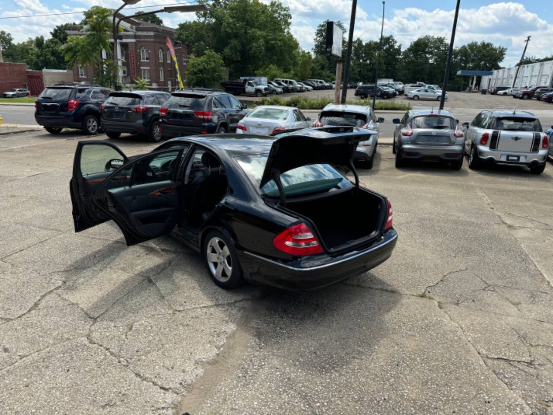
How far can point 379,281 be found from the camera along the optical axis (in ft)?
14.9

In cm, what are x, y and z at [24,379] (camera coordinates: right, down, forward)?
(-176, 120, 293)

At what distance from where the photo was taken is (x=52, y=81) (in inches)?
2244

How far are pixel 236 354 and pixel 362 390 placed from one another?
3.22 feet

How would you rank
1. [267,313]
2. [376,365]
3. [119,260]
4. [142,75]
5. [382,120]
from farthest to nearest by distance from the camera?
[142,75] > [382,120] > [119,260] > [267,313] > [376,365]

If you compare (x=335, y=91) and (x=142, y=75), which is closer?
(x=335, y=91)

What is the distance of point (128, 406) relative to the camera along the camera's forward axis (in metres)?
2.70

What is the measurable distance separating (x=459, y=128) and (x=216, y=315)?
9.19 metres

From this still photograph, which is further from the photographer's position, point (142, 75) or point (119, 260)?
point (142, 75)

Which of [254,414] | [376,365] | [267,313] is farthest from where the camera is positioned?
[267,313]

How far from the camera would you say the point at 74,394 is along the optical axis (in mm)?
2797

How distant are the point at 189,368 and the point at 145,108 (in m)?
12.3

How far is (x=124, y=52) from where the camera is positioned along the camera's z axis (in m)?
57.9

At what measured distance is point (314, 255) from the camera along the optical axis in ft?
11.6

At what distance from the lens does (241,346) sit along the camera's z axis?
3.37 m

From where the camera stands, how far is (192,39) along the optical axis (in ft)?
185

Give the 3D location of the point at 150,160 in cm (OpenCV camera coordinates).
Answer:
(-149, -56, 497)

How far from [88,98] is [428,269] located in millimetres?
14270

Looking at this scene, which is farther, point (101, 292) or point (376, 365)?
point (101, 292)

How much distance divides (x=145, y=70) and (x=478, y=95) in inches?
1969

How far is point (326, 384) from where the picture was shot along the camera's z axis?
294 cm

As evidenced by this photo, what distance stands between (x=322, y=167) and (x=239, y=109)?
10.1m

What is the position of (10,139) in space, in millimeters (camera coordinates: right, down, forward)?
(-9298, -2360, 14609)
